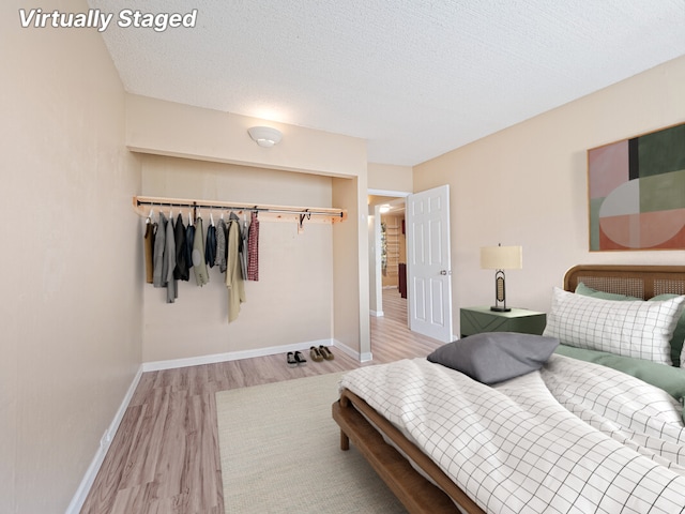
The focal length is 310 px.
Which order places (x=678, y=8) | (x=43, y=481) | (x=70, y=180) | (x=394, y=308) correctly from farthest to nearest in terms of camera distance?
(x=394, y=308) > (x=678, y=8) > (x=70, y=180) > (x=43, y=481)

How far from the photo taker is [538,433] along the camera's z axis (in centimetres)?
94

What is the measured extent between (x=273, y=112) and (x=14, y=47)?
209 cm

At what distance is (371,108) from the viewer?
9.43 ft

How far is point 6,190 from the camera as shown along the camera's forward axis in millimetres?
952

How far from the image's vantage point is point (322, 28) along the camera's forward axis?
187cm

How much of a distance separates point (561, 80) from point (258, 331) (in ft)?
12.4

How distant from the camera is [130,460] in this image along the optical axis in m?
1.79

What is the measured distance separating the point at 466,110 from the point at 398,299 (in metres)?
5.74

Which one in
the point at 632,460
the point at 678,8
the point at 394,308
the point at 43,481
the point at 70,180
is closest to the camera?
the point at 632,460

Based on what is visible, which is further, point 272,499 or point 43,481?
point 272,499

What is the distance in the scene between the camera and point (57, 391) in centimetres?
124

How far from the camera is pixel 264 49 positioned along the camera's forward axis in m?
2.05

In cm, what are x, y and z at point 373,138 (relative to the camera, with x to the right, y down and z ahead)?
(35, -138, 360)

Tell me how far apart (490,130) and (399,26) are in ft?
6.71

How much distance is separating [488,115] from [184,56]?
2692 mm

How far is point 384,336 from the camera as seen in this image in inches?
176

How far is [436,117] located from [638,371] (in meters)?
2.57

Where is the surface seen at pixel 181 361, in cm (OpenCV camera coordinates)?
(-172, 111, 330)

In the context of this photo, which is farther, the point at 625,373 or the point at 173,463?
the point at 173,463

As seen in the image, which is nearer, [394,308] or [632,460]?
[632,460]

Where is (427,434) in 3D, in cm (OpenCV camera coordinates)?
(31, 64, 112)

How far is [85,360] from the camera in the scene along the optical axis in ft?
5.05
